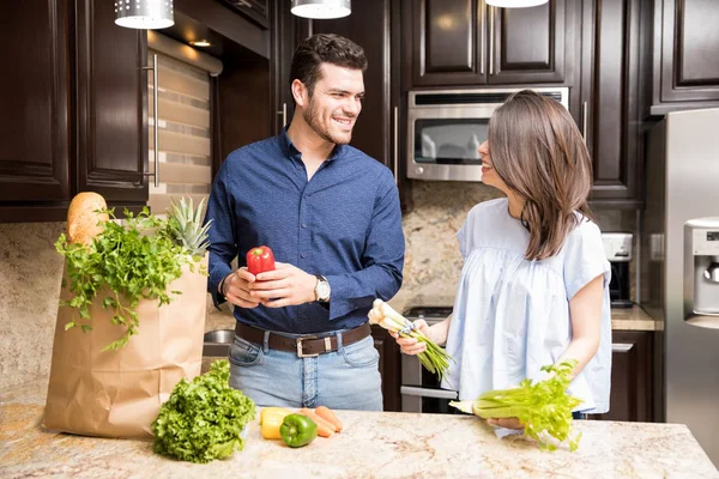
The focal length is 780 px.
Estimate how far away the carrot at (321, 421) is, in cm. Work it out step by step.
Opposite edges: (304, 408), (330, 437)
True size ≈ 7.8 cm
Size in the image = √((330 − 304)² + (437 − 408)²) = 39 px
Depth = focal length × true size / size in the image = 780 × 7.8 / 39 = 156.0 cm
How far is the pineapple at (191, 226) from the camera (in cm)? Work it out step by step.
Opposite edges: (190, 197), (190, 255)
True size ≈ 11.9 cm
Size in the image = 255 − 197 = 58 px
Depth = focal length × true size / size in the image = 780 × 11.9 / 58 = 160.0 cm
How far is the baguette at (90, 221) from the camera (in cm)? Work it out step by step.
Opposite edges: (87, 191), (87, 244)
True size ≈ 10.9 cm
Size in the image = 244 − 191 = 53 px
Depth = focal length × true size / size in the image = 780 × 10.9 / 53 = 160.4 cm
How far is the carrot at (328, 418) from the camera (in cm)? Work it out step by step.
Opposite edges: (318, 406), (341, 430)
True size ≈ 6.9 cm
Size in the image = √((341 − 318)² + (430 − 406)²) = 33 px
Depth = focal length × true size / size in the image = 780 × 6.9 / 33 = 163.1 cm
